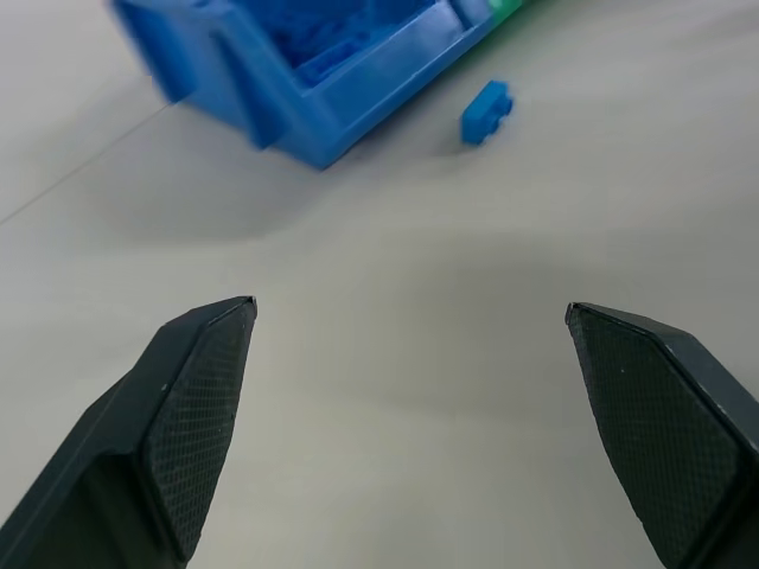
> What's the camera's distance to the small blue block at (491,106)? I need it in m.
Around 0.221 m.
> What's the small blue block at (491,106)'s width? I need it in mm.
17 mm wide.
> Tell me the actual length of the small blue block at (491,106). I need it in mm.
It's about 36 mm long.
